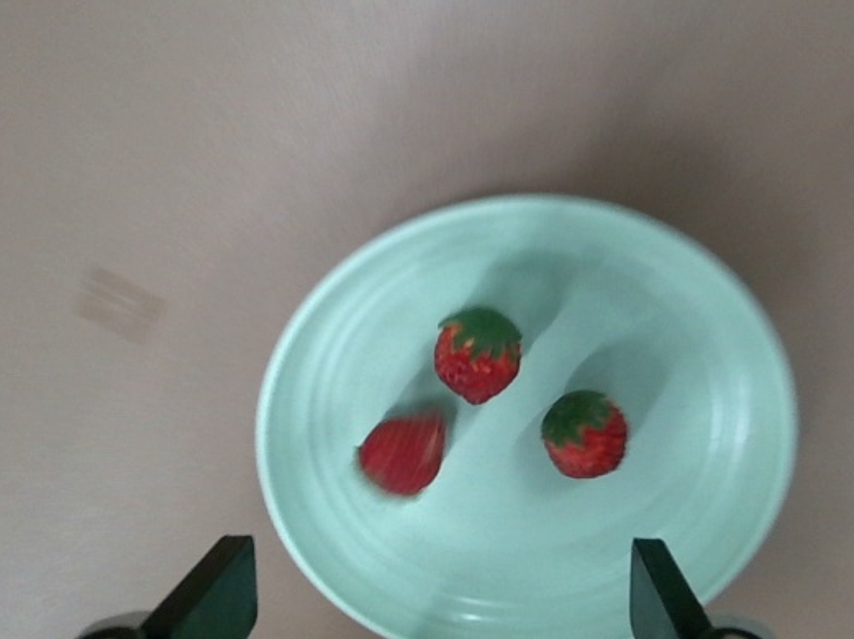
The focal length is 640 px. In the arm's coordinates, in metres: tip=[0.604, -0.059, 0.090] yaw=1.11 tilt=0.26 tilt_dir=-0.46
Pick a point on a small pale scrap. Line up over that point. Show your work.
Small pale scrap: pixel (113, 303)
Where the gripper would land: (458, 392)
Error right in the picture ≈ -0.129 m
Error up in the picture ≈ 0.037 m
Picture right, in the arm's axes = (cos(yaw), sin(yaw)) = (cos(1.11), sin(1.11)) = (0.445, 0.896)
Picture up, in the arm's axes = (-sin(yaw), cos(yaw)) = (-0.896, 0.445)
Move = error right * picture right + error up * picture up = -0.129 * (0.445, 0.896) + 0.037 * (-0.896, 0.445) = (-0.091, -0.099) m
Target = tip + move = (0.604, -0.059) + (-0.091, -0.099) = (0.513, -0.158) m
Distance to move = sqrt((-0.091)^2 + (-0.099)^2) = 0.134 m
Lined up before moving (within 0.02 m)? 0.134 >= 0.02, so no
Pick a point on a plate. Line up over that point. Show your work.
Plate: pixel (500, 567)
Where the gripper would land: (458, 392)
Error right in the picture ≈ 0.016 m
Error up in the picture ≈ -0.082 m
Picture right, in the arm's axes = (cos(yaw), sin(yaw)) = (cos(1.11), sin(1.11)) = (0.445, 0.896)
Picture up, in the arm's axes = (-sin(yaw), cos(yaw)) = (-0.896, 0.445)
Move = error right * picture right + error up * picture up = 0.016 * (0.445, 0.896) + (-0.082) * (-0.896, 0.445) = (0.081, -0.022) m
Target = tip + move = (0.604, -0.059) + (0.081, -0.022) = (0.685, -0.081) m
Distance to move = sqrt(0.081^2 + (-0.022)^2) = 0.084 m
Lined up before moving (within 0.02 m)? 0.084 >= 0.02, so no
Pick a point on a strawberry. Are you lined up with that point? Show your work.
Strawberry: pixel (477, 344)
Where the gripper would land: (458, 392)
Error right in the picture ≈ 0.009 m
Error up in the picture ≈ 0.031 m
Picture right, in the arm's axes = (cos(yaw), sin(yaw)) = (cos(1.11), sin(1.11)) = (0.445, 0.896)
Picture up, in the arm's axes = (-sin(yaw), cos(yaw)) = (-0.896, 0.445)
Move = error right * picture right + error up * picture up = 0.009 * (0.445, 0.896) + 0.031 * (-0.896, 0.445) = (-0.024, 0.022) m
Target = tip + move = (0.604, -0.059) + (-0.024, 0.022) = (0.580, -0.037) m
Distance to move = sqrt((-0.024)^2 + 0.022^2) = 0.033 m
Lined up (within 0.02 m)? 0.033 >= 0.02, so no
